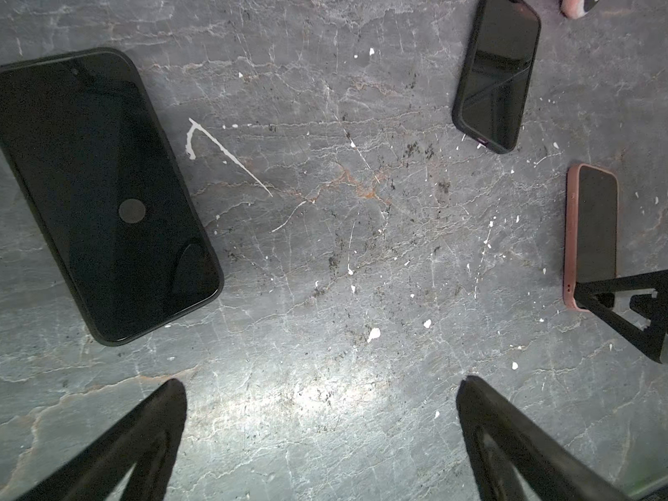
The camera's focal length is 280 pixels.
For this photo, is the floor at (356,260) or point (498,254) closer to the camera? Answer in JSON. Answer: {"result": "floor at (356,260)"}
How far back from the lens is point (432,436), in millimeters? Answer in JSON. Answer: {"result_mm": 244}
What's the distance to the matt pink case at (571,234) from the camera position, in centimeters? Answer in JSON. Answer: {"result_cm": 31.4}
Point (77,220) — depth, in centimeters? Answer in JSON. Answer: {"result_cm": 15.0}
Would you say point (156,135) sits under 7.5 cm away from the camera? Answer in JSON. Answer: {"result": false}
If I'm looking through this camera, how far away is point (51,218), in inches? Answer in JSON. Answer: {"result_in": 5.7}
